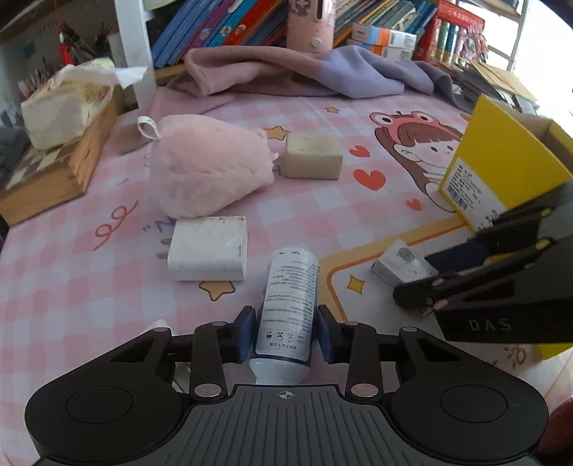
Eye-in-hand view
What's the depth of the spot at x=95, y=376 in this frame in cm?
5.5 centimetres
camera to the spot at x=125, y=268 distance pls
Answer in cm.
18.7 centimetres
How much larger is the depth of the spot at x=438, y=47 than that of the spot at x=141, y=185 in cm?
27.5 centimetres
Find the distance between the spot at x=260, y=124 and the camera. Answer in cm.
31.3 centimetres
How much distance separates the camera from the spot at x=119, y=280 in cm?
18.1 centimetres
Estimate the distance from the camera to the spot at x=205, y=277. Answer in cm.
17.5 centimetres
